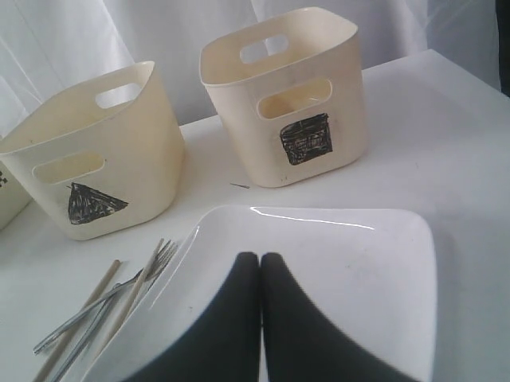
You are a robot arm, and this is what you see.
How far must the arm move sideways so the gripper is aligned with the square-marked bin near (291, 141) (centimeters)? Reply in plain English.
The lateral move that lines the hand up with the square-marked bin near (291, 141) is 3.8 centimeters right.
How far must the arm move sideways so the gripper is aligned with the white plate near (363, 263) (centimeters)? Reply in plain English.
The lateral move that lines the hand up with the white plate near (363, 263) is 8.3 centimeters right.
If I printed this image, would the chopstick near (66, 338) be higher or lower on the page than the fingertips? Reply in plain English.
The chopstick near (66, 338) is lower in the image.
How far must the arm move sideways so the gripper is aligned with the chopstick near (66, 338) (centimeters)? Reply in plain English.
The lateral move that lines the hand up with the chopstick near (66, 338) is 15.8 centimeters left.
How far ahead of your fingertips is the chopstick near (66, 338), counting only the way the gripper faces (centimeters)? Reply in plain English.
Along where the gripper points, the separation between its tips and the chopstick near (66, 338) is 16.6 centimeters.
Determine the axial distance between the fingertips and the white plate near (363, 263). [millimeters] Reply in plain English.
Measured along the approach axis, the fingertips are short of the white plate near (363, 263) by 154 millimeters.
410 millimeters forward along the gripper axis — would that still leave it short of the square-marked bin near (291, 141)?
No
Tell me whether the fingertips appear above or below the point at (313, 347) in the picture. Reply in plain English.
In the picture, the fingertips are above the point at (313, 347).
